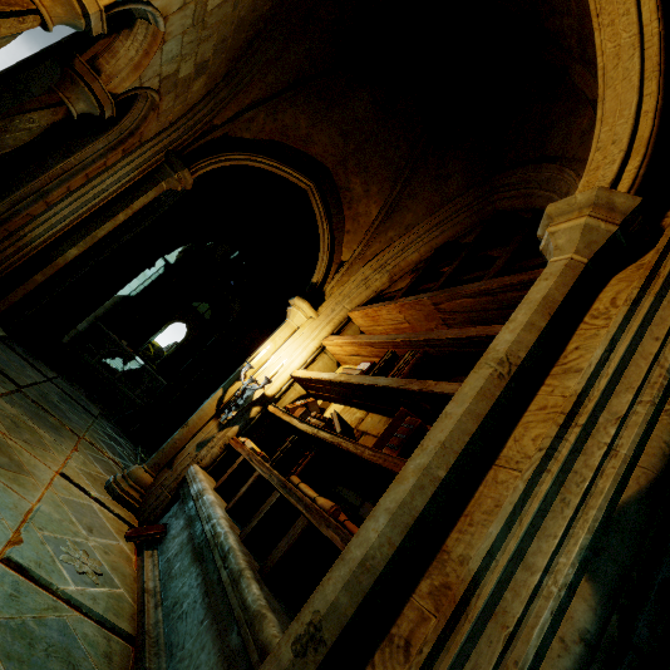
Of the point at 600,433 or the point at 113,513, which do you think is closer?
the point at 600,433

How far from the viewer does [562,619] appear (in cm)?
117

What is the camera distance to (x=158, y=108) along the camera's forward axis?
4115 mm

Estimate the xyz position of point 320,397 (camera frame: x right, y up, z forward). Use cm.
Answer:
(-18, -75, 486)

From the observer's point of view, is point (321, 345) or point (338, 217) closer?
point (321, 345)

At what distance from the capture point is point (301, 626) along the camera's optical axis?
4.23 feet

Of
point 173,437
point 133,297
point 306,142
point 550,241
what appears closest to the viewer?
point 550,241

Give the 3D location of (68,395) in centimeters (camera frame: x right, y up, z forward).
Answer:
(-467, -107, 700)

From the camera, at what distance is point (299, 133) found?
5.61 meters

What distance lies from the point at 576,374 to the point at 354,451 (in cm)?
155

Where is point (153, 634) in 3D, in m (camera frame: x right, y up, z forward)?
(-1.22, -2.01, 2.68)

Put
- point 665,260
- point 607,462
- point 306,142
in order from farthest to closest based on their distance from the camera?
1. point 306,142
2. point 665,260
3. point 607,462

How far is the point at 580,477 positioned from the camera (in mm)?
1363

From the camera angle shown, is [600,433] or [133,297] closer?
[600,433]

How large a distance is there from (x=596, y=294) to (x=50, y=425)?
592cm

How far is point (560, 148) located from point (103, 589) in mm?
5092

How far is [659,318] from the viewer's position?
164 centimetres

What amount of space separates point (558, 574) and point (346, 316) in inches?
173

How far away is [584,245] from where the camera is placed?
6.13ft

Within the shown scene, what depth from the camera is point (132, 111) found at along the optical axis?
4.03m

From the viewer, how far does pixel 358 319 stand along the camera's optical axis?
5.37 m

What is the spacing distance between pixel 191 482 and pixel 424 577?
339 centimetres

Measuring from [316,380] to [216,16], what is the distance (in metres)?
3.51
